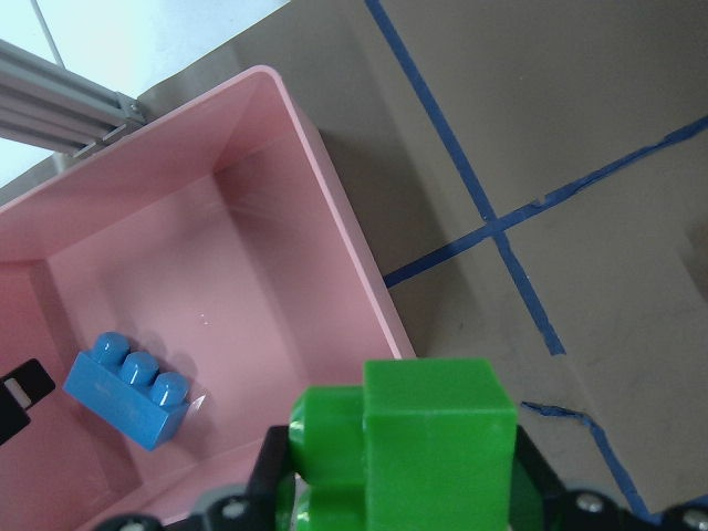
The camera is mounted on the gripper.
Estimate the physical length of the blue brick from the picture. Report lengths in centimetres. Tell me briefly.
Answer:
Best guess, 10.0 centimetres.
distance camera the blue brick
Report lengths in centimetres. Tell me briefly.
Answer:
Around 41.6 centimetres.
